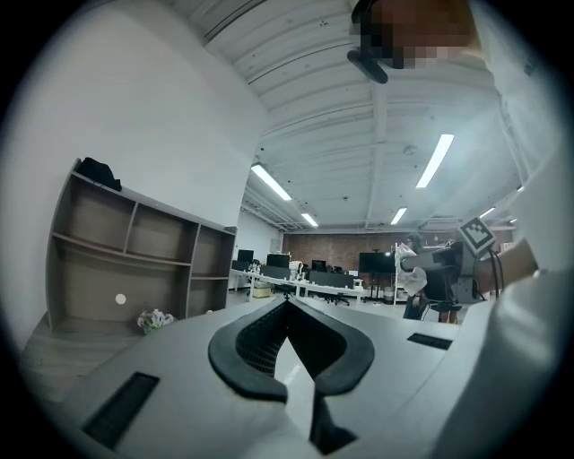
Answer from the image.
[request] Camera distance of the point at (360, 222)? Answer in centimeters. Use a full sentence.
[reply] Measured from the camera, the point at (360, 222) is 474.3 cm away.
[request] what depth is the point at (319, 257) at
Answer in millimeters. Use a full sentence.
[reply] From where the picture was taken, the point at (319, 257) is about 5413 mm away.
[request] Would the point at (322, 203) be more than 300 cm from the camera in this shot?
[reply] Yes
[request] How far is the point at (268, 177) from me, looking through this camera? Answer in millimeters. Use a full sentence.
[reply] The point at (268, 177) lies at roughly 2138 mm from the camera.
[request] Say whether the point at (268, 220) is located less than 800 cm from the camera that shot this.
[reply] Yes
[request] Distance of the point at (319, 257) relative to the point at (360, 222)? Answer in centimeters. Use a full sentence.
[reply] The vector from the point at (360, 222) to the point at (319, 257) has a length of 214.6 cm.
